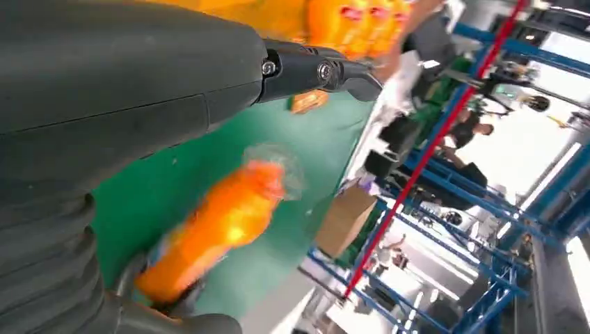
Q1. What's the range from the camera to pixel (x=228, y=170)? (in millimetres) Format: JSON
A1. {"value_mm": 493}

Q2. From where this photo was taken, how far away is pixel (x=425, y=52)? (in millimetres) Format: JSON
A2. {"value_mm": 855}

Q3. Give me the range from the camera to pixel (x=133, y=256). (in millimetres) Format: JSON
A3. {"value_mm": 416}

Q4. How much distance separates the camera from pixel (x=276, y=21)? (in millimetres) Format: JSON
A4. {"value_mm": 391}

